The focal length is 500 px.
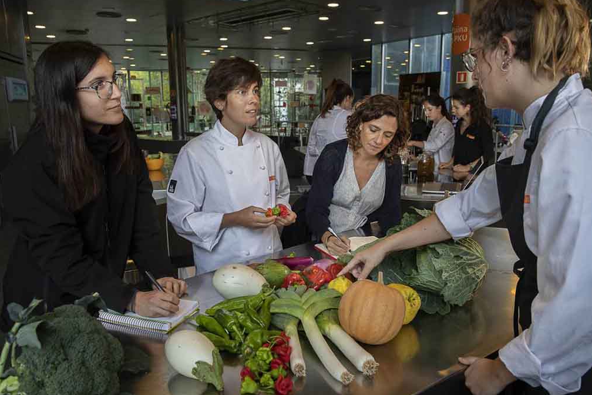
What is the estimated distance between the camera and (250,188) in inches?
107

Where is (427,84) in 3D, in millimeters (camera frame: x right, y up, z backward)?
(3798, 3250, -14346)

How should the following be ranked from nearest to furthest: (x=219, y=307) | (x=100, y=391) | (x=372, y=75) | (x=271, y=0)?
(x=100, y=391), (x=219, y=307), (x=271, y=0), (x=372, y=75)

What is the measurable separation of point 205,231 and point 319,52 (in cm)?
1736

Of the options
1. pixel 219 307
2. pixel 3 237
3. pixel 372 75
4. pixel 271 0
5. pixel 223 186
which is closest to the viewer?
pixel 219 307

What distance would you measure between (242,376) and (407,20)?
493 inches

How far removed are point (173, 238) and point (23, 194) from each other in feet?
11.9

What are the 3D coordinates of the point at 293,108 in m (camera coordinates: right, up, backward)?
(-0.09, 4.01, -22.59)

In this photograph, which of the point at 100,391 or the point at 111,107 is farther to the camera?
the point at 111,107

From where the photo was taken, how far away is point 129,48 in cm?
1795

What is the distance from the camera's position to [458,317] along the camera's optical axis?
1677 millimetres

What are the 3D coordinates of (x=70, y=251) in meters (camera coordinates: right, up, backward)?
(-0.74, -0.18, -1.64)

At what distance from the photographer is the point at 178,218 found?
8.40ft

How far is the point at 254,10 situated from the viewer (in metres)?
10.8

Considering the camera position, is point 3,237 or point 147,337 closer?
point 147,337

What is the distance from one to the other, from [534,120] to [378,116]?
5.25 ft

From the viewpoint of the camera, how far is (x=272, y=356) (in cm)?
127

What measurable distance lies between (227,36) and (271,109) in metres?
7.09

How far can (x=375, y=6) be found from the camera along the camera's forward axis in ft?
35.4

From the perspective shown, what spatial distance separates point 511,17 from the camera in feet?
3.92

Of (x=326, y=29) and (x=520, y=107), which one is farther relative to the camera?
(x=326, y=29)

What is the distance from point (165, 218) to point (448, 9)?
8.79m

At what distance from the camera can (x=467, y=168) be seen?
5.31 meters
